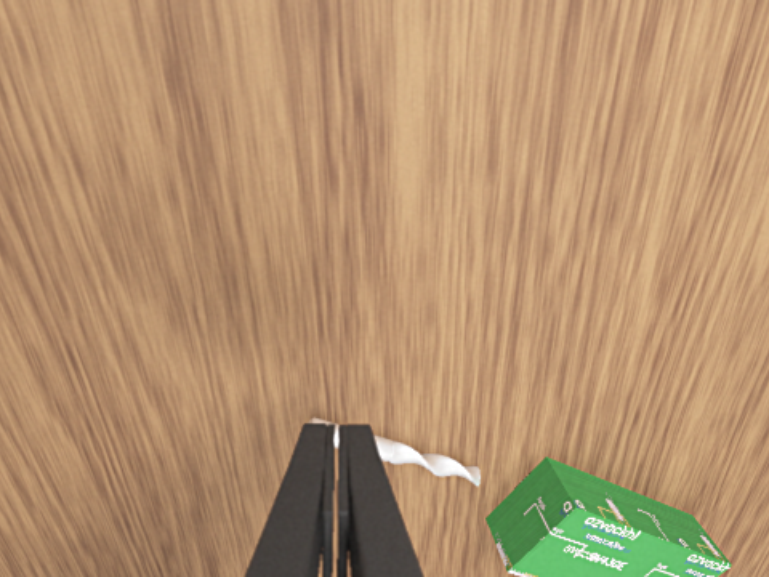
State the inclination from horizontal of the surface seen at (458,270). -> ~0 degrees
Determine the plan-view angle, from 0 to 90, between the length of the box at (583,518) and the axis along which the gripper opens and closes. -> ~30 degrees
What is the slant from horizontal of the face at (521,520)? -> ~90 degrees
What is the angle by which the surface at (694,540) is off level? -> ~90 degrees
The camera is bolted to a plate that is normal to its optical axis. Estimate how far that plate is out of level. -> ~32 degrees
